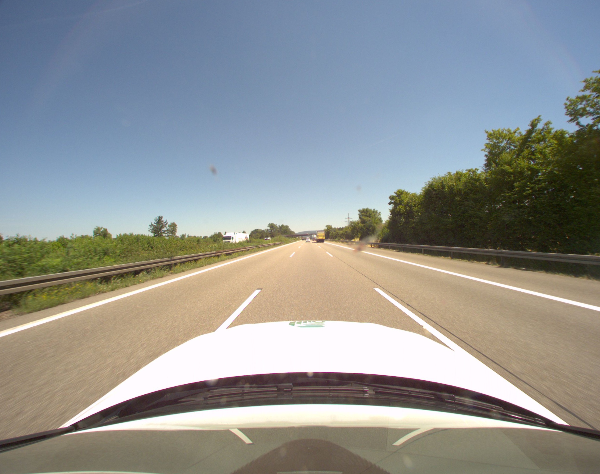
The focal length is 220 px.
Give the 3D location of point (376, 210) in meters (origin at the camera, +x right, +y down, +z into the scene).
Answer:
(15.76, -5.33, 48.92)

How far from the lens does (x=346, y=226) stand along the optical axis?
78754mm

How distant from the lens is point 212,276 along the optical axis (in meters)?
9.25

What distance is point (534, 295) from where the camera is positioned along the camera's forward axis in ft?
18.4

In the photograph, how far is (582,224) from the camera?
10.3 metres

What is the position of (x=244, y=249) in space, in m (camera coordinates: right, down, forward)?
(-6.12, 1.37, 23.08)

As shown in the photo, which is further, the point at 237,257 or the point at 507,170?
the point at 237,257

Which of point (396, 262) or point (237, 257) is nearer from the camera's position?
point (396, 262)

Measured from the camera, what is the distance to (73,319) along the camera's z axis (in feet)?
14.3

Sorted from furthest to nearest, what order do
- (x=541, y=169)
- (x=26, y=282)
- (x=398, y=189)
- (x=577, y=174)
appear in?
(x=398, y=189), (x=541, y=169), (x=577, y=174), (x=26, y=282)

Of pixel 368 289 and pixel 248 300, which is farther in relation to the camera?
pixel 368 289

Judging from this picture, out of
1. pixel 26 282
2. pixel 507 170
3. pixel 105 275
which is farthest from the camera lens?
pixel 507 170

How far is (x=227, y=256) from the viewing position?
676 inches

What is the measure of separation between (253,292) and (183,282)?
10.9 feet

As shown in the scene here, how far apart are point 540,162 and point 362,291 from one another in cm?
1465

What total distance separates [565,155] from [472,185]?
24.9 ft

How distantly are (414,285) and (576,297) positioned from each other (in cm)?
347

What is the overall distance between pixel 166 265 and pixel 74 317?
21.6 ft

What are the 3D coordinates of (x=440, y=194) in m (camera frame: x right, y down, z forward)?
(12.76, -3.83, 20.96)

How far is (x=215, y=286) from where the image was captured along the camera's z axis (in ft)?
24.1

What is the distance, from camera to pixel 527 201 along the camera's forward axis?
13.7 metres

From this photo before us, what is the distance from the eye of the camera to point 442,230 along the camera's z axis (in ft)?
68.3

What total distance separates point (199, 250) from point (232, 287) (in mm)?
8151
